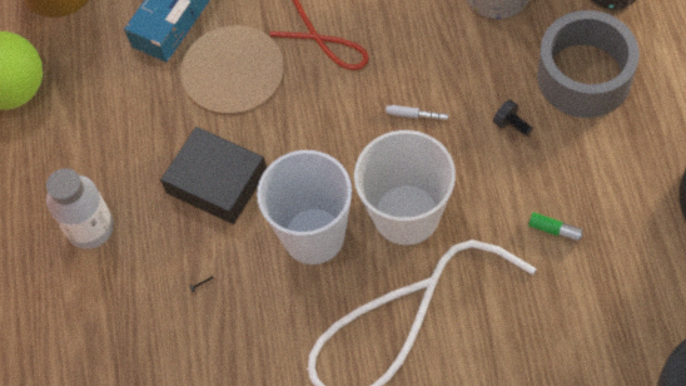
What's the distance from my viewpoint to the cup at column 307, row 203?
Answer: 1.152 m
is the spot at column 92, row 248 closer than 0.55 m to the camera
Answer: no
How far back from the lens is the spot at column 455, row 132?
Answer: 1.192 m
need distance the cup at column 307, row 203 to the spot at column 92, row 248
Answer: 0.208 m
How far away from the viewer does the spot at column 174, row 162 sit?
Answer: 1.164 m
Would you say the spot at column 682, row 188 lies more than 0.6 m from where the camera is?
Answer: yes
